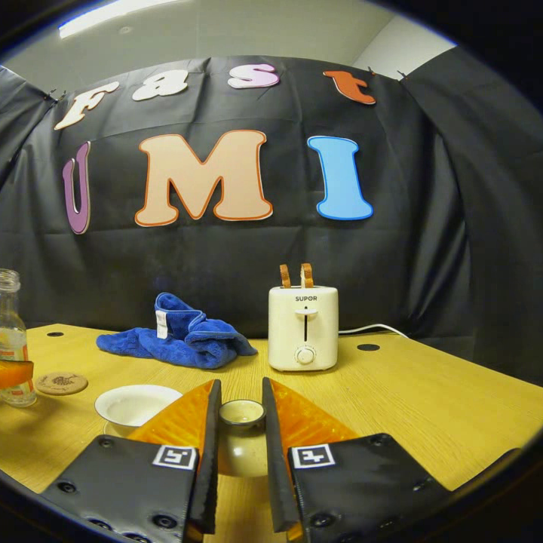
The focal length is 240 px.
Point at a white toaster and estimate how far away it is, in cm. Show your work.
Location: (301, 327)
Edges: (268, 328), (338, 328)
Apparent size = 338 − 268 = 70 px
True size ≈ 12.2 cm
Depth = focal length × true size ÷ apparent size = 240 × 12.2 ÷ 70 = 41.8 cm
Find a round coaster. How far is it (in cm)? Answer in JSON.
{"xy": [60, 382], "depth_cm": 27.2}
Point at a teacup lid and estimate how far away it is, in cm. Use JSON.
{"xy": [242, 445], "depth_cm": 8.9}
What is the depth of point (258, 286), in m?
0.639
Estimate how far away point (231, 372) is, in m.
0.422
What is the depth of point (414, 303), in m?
0.583
